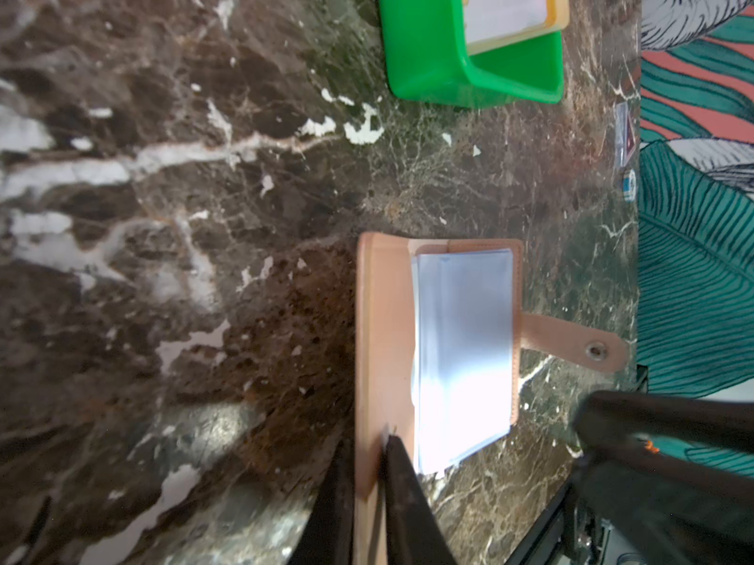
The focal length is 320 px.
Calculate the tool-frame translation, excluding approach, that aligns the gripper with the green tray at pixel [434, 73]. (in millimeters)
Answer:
Shift 26 mm right and 96 mm up.
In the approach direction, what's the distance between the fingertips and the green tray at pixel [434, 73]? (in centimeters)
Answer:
Roughly 7.1 cm ahead of the tips.
